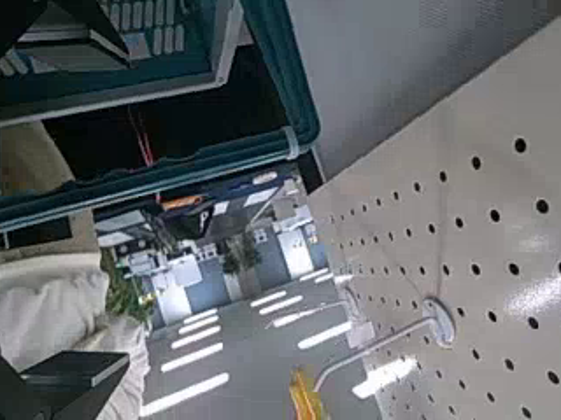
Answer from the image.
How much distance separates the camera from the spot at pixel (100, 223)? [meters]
It's roughly 1.63 m from the lens.
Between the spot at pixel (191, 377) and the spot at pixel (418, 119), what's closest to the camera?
The spot at pixel (418, 119), by the look of it.
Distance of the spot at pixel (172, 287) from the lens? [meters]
About 6.58 m.
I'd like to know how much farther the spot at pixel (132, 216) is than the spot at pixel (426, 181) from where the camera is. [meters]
1.42 m, approximately.
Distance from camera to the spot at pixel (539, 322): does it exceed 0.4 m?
no
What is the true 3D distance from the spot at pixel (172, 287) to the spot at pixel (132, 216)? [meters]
About 5.22 m.
